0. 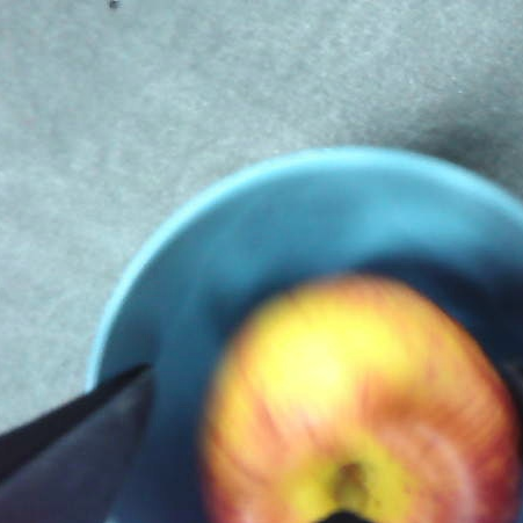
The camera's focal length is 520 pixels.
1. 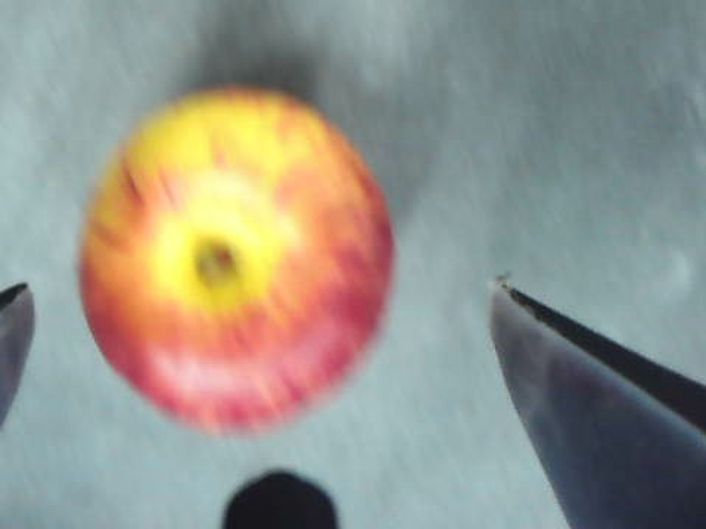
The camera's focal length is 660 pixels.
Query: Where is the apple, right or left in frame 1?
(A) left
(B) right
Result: A
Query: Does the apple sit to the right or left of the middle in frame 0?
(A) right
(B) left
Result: A
